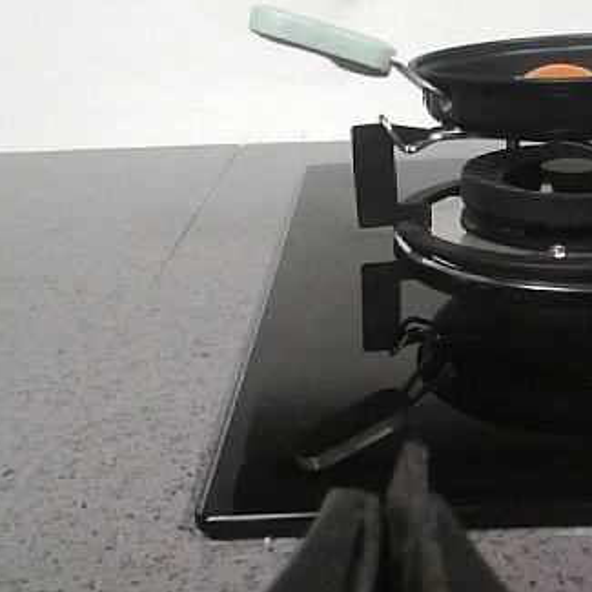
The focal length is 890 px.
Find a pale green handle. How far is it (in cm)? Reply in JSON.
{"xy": [323, 40], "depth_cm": 37.6}
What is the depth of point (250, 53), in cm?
67.9
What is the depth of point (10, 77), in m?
0.681
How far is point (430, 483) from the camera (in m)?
0.260
